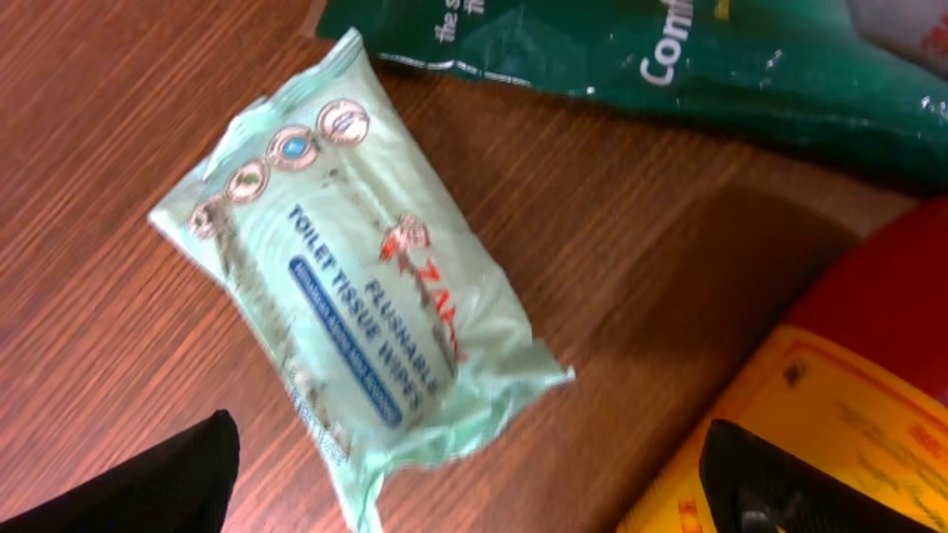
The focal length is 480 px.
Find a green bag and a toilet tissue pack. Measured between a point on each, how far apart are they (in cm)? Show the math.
Green bag: at (652, 61), depth ≈ 13.9 cm
Toilet tissue pack: at (357, 298), depth ≈ 12.1 cm
Difference across the image ≈ 10.6 cm
Depth difference = 13.9 - 12.1 = 1.8 cm
Straight-line distance = √(difference across the image² + depth difference²) = √(10.6² + 1.8²) = 10.8 cm
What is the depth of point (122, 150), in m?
0.164
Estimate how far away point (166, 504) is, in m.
0.074
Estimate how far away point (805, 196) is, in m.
0.150
